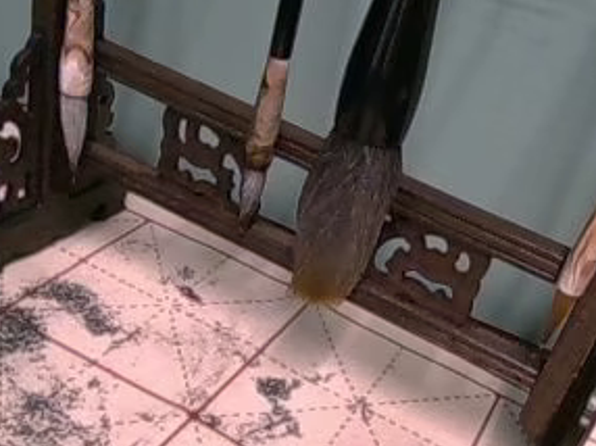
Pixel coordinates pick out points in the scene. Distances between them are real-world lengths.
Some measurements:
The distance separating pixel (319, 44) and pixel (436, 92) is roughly 6.1 centimetres.
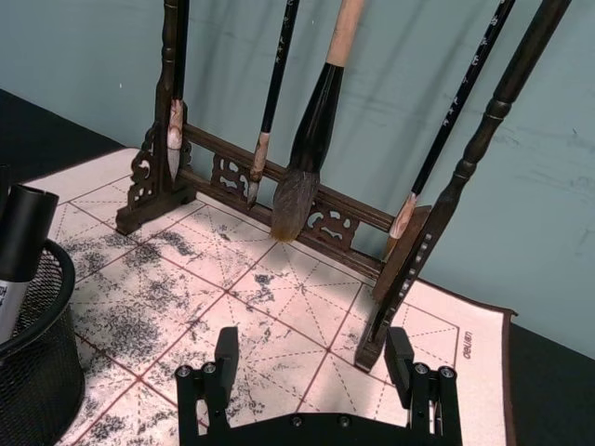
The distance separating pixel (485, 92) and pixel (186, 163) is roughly 27.5 centimetres.
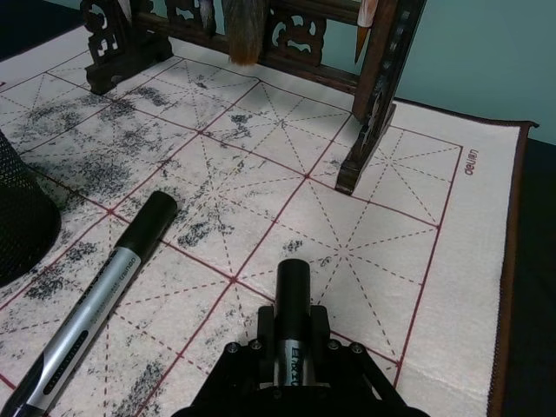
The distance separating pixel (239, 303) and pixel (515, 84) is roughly 29.0 centimetres.
